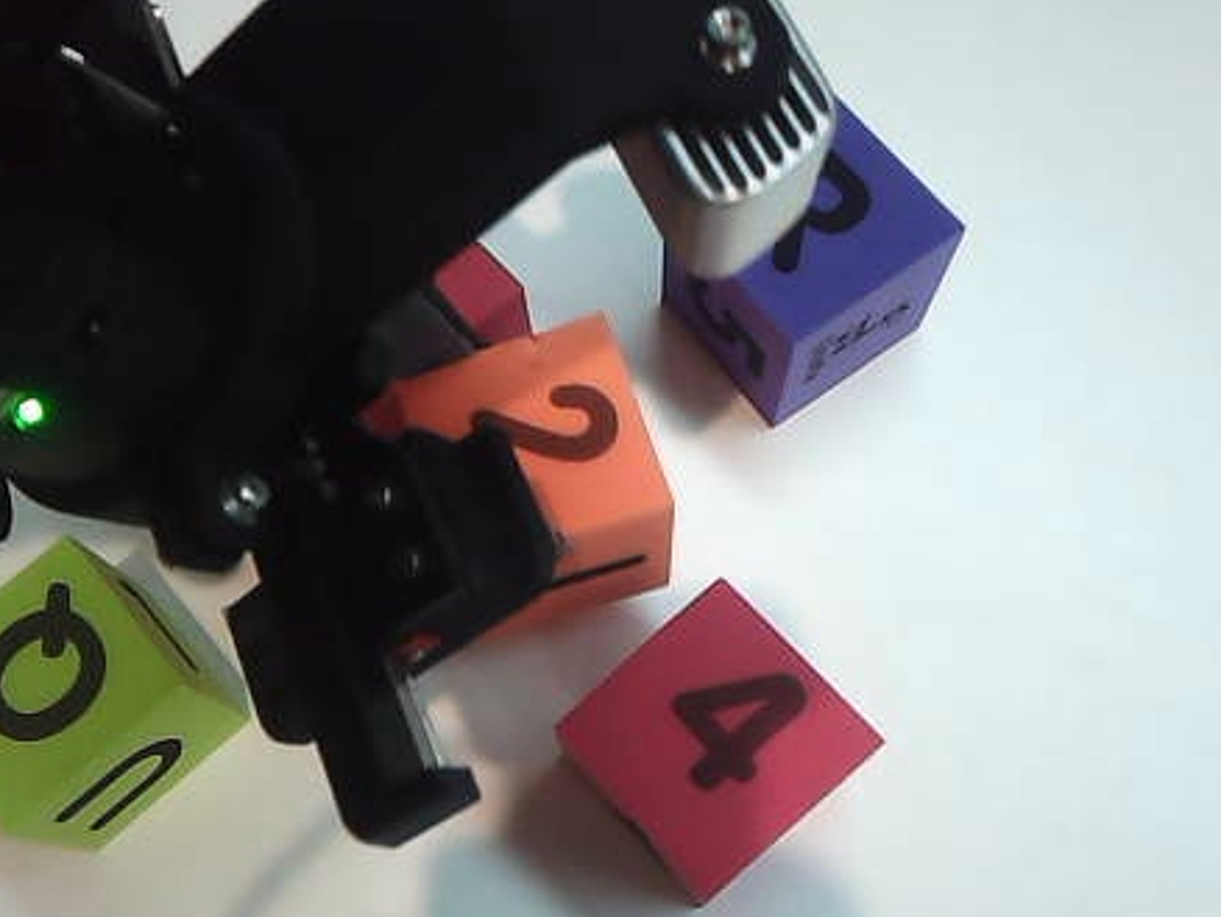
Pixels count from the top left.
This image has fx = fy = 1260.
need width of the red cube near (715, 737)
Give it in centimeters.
5.2 cm
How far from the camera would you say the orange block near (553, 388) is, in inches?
11.2 in
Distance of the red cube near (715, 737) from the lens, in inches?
10.7 in
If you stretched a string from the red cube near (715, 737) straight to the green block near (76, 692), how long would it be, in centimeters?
14.4 cm
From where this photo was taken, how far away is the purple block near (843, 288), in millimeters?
299 mm
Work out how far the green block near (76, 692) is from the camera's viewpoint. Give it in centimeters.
29.1 cm
